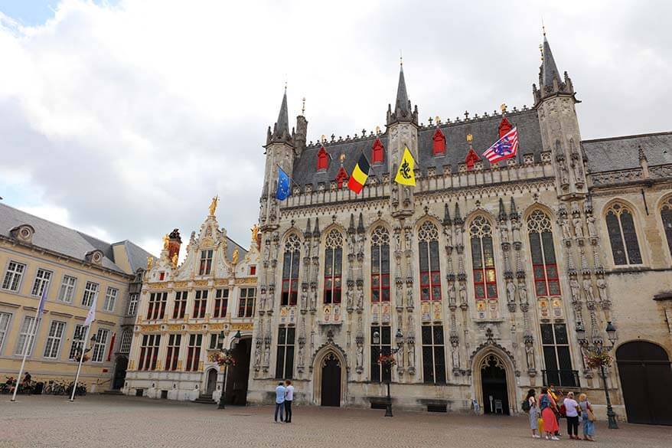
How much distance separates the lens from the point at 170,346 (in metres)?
36.6

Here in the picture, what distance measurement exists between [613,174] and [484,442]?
71.1 feet

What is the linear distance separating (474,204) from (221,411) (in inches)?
821

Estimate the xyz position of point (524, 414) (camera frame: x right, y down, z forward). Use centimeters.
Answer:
(1093, 1104, 2442)

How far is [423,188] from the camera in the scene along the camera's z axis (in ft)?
102

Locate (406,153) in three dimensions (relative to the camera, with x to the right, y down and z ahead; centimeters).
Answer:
(508, -505, 3025)

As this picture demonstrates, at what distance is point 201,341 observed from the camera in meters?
35.6

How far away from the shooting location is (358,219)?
104 ft

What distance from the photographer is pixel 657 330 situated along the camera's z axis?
77.9ft

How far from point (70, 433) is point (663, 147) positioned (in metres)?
36.2

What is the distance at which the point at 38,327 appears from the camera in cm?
3459

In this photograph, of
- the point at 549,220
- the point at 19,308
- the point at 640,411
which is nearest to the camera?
the point at 640,411

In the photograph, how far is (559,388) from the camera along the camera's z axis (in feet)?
79.4

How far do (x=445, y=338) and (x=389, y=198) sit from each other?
1070cm

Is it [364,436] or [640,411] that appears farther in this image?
[640,411]

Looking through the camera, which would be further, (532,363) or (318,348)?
(318,348)

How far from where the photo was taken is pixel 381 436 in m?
14.3

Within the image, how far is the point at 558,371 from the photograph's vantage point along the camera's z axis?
2453 cm

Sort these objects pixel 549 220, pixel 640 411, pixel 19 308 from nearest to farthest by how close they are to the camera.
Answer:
pixel 640 411, pixel 549 220, pixel 19 308

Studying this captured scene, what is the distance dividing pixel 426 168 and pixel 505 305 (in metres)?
11.7

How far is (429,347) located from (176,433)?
18.0m

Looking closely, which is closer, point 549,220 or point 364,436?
point 364,436

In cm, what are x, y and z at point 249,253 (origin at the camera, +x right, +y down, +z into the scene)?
(-759, 261, 3681)
